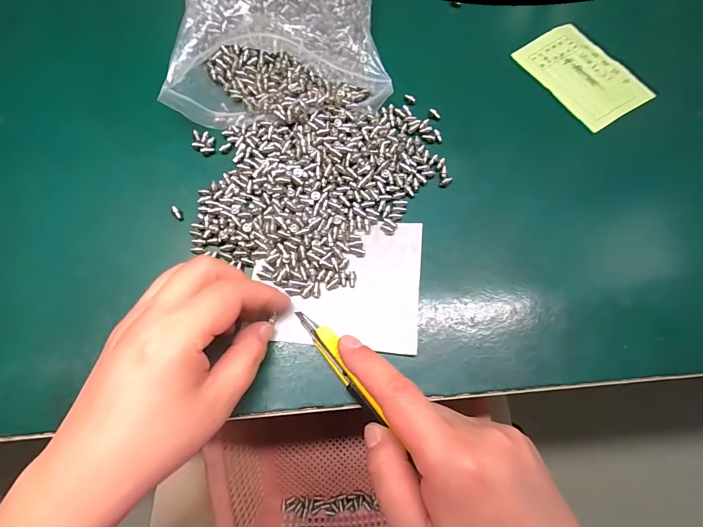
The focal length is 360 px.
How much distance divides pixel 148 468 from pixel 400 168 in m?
0.23

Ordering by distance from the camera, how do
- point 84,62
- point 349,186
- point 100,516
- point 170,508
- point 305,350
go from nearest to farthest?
point 100,516
point 305,350
point 349,186
point 170,508
point 84,62

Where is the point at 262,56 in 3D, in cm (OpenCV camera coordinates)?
(-7.3, -17.1, 29.3)

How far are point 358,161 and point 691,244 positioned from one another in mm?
487

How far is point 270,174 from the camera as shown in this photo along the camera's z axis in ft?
0.83

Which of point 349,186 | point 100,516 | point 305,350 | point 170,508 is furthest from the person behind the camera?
point 170,508

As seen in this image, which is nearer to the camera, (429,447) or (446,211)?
(429,447)

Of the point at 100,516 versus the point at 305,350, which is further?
the point at 305,350

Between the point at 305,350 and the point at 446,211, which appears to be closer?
the point at 305,350

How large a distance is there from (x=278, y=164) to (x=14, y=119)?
694 mm

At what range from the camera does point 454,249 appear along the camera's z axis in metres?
0.24

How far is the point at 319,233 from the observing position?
0.782 ft

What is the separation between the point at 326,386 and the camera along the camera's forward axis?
21.3 cm

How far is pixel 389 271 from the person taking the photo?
23.5cm

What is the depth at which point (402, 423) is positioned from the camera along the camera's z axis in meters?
0.16

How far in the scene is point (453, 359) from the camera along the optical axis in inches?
8.55

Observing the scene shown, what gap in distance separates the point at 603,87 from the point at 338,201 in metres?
0.24

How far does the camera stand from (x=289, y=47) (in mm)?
287

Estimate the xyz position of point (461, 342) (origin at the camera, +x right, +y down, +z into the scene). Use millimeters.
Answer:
(68, 49, 219)

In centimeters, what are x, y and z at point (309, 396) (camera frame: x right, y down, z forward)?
(-2.5, 7.9, 21.1)

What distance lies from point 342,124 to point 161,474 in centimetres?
24.2

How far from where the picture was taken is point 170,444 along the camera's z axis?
15.9cm

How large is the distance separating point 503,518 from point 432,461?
3.3 cm
